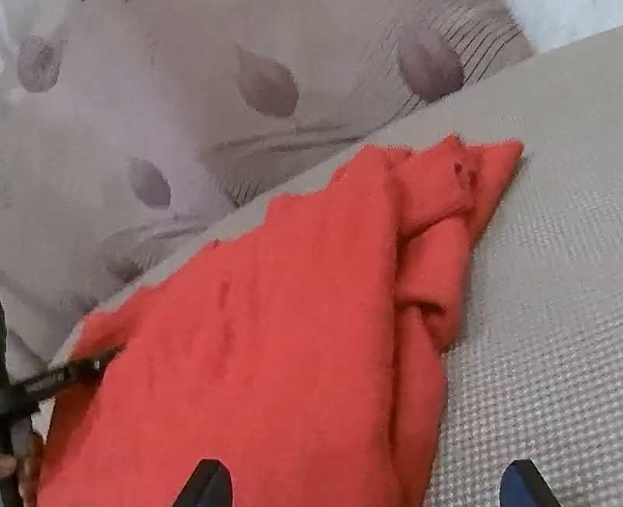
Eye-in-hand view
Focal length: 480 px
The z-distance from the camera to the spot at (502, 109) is 322 mm.
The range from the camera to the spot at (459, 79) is 416 mm.
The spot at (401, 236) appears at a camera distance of 229 mm.
